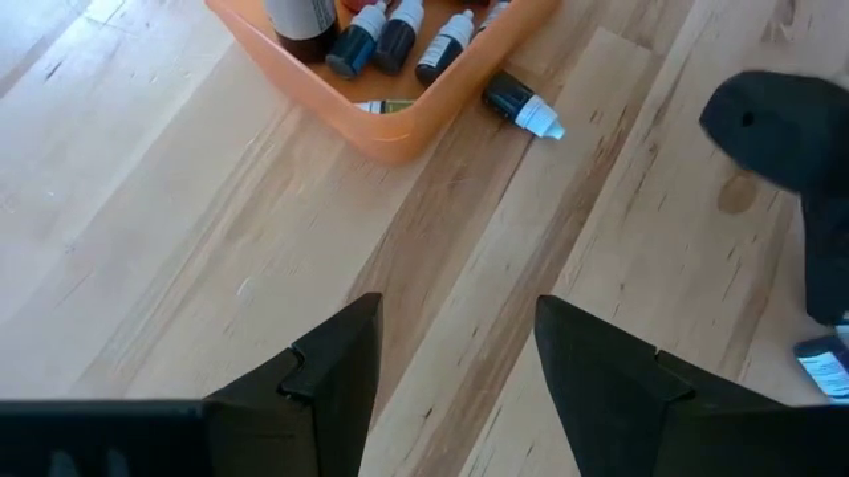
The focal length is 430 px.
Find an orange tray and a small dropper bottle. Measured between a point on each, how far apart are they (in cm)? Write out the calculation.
Orange tray: at (390, 137), depth ≈ 18.9 cm
Small dropper bottle: at (349, 54), depth ≈ 22.6 cm
Offset across the image ≈ 5.8 cm
Depth offset = 22.6 - 18.9 = 3.7 cm
Total distance = √(offset across the image² + depth offset²) = √(5.8² + 3.7²) = 6.9 cm
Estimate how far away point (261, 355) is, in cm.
20.6
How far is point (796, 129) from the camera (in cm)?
14.2
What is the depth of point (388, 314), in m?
0.212
